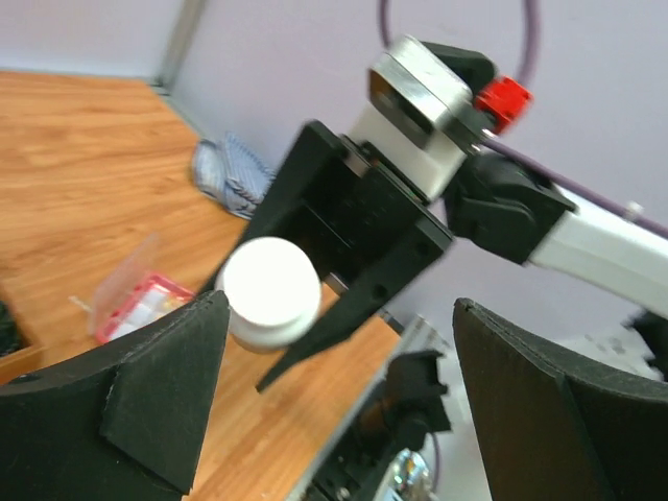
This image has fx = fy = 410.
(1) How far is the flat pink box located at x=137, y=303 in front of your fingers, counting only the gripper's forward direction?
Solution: approximately 6.5 inches
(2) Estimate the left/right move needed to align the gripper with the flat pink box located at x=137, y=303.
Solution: 9.2 inches to the left
